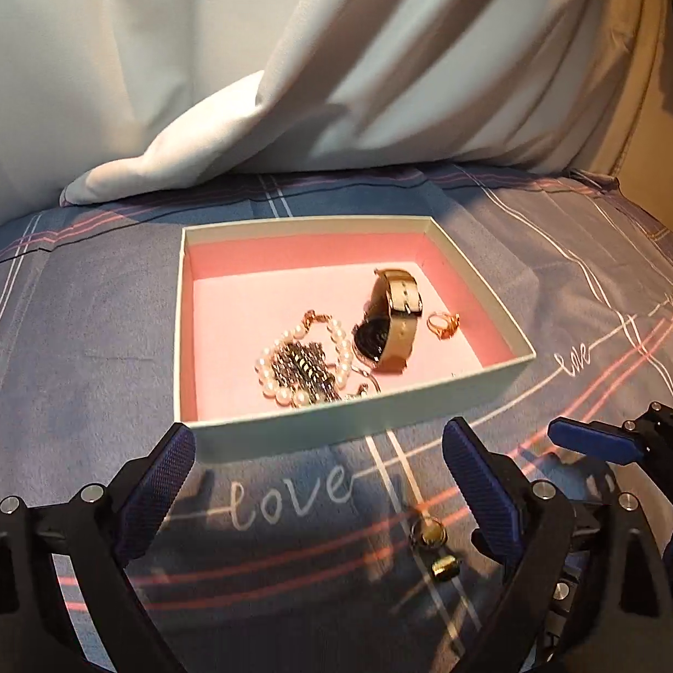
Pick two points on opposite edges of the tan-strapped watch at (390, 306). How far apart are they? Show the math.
Physical size: about 6.3 cm
Edges: (374, 369), (401, 269)
Size in the image = sqrt((401 - 374)^2 + (369 - 269)^2) = 104 px
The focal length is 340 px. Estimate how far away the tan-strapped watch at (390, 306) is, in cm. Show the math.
Depth = focal length * physical size / size in the image = 340 * 6.3 / 104 = 20.6 cm
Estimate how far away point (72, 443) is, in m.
0.15
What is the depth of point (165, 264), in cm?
25.7
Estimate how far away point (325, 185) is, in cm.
36.0
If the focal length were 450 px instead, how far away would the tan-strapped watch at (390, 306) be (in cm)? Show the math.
Depth = focal length * physical size / size in the image = 450 * 6.3 / 104 = 27.3 cm
